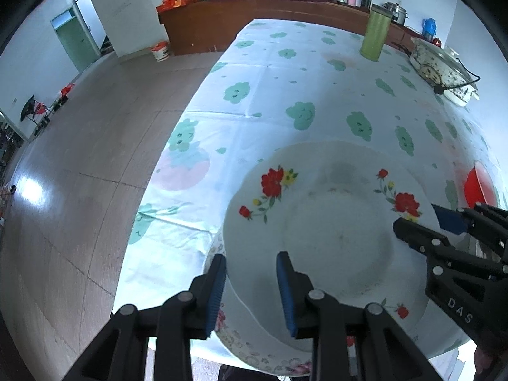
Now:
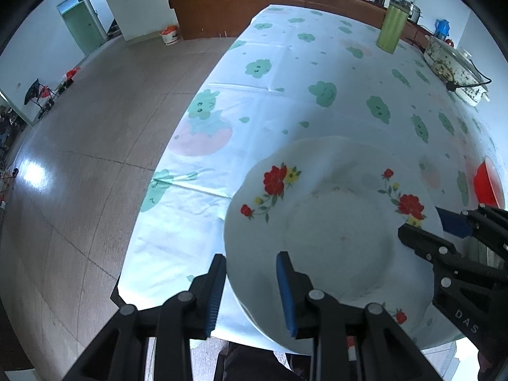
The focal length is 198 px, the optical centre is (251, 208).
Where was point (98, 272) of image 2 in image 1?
[98, 290]
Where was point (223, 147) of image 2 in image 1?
[201, 180]
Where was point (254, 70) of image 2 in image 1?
[233, 95]
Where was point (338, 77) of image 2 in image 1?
[317, 95]
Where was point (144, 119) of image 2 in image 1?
[138, 138]
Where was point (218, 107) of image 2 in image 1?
[196, 138]
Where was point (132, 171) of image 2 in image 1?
[127, 190]
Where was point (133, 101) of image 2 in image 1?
[126, 119]
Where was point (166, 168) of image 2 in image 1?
[150, 202]
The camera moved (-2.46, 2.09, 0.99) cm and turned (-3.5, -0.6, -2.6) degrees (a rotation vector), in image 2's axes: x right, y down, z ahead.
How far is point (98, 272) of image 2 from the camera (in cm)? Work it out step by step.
Same point in image 1: (98, 290)
Lens distortion: too large to triangulate
Depth ~ 100.3 cm
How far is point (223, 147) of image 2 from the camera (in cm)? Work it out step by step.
Same point in image 1: (201, 180)
Lens distortion: small
Without the rotation = (201, 180) rotated by (3.5, 0.6, 2.6) degrees = (204, 165)
Shift in x = 204 - 223 = -19 px
Pixels from centre = 204 - 251 = -47 px
Depth = (focal length * move right - pixels from centre * move ahead) / shift = (198 * (-2.46) - (-47) * 0.99) / (-19) = (-487.08 - (-46.53)) / (-19) = -440.55 / (-19) = 23.2 cm
